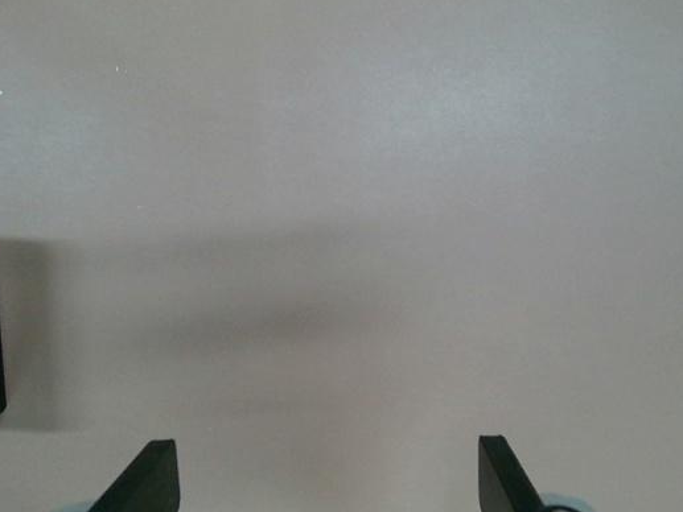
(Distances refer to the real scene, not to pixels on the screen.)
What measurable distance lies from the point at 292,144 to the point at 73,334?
37.0 centimetres

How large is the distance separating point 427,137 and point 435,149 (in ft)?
0.053

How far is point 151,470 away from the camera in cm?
14.0

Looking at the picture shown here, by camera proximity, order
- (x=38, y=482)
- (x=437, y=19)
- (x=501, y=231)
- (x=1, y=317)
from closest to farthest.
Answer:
(x=437, y=19), (x=501, y=231), (x=1, y=317), (x=38, y=482)

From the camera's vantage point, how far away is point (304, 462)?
2.192 feet

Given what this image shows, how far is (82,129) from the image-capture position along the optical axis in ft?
1.989

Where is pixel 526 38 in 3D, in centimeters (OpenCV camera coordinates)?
(20.2, -23.7, 54.9)

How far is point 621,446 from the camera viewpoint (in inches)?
24.85

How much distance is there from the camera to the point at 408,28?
0.556 meters

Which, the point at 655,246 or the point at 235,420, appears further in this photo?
the point at 235,420

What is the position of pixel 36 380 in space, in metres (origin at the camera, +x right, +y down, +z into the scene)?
(-0.396, 0.162, 0.674)

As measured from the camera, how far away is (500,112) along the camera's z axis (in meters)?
0.566

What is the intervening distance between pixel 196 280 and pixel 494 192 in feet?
1.219

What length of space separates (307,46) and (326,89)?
0.050m

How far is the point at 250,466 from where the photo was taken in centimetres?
67.5

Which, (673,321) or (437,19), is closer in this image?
(437,19)

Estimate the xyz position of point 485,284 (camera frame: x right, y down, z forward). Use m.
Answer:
(0.172, 0.034, 0.605)

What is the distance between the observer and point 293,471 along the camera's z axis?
67.2 centimetres

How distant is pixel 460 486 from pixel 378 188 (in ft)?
1.321

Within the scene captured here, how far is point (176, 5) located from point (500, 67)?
1.194 feet

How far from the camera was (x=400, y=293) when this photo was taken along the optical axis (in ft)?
2.017

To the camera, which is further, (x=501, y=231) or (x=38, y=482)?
(x=38, y=482)

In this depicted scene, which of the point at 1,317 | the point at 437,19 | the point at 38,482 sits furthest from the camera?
the point at 38,482
